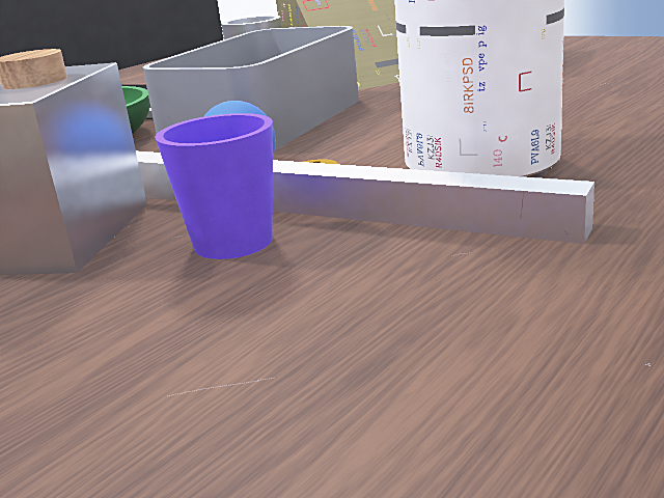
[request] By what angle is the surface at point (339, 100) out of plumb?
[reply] around 0°
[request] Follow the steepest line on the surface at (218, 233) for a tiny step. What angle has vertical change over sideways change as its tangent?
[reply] around 82°
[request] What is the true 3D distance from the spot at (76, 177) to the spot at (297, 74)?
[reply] around 0.181 m
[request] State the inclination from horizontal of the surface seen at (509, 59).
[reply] around 90°
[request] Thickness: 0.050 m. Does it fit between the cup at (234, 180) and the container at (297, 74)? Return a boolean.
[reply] true
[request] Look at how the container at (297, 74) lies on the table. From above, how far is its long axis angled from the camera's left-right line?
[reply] around 63°
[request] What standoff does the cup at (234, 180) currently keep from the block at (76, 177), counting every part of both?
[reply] around 0.035 m
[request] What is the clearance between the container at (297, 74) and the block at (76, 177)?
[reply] around 0.078 m
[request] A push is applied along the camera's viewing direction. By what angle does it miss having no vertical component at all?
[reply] around 24°
